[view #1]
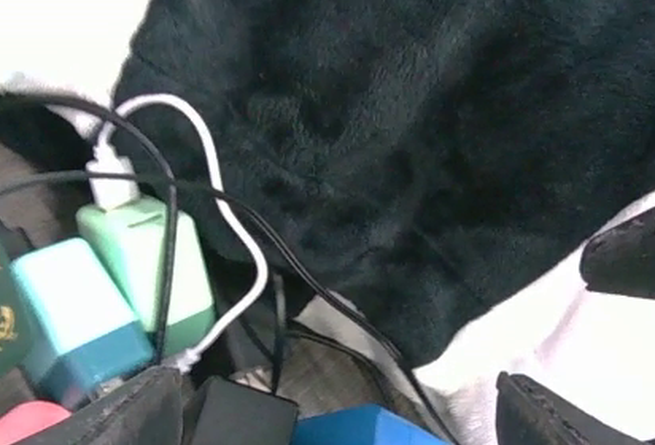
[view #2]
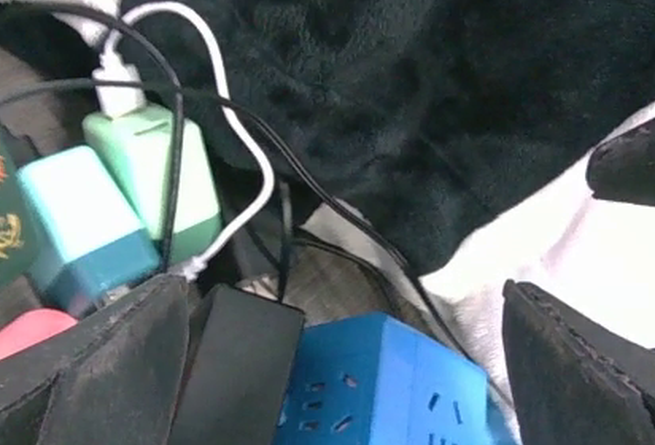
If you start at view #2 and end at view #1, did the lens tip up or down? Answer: up
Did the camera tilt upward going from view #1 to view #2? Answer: no
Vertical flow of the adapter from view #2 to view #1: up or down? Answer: down
